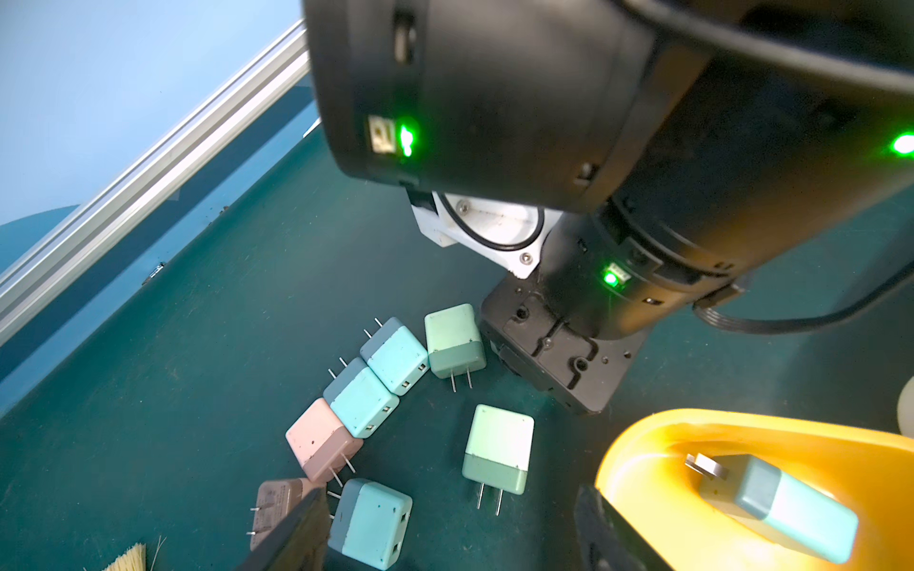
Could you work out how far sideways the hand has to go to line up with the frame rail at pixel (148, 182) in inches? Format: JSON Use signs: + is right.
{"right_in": -12}
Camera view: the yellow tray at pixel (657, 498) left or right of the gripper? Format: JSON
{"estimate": "right"}
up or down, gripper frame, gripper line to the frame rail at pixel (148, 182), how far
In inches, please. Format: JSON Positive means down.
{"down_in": -2}
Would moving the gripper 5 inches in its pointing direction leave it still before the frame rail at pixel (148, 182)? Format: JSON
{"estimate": true}
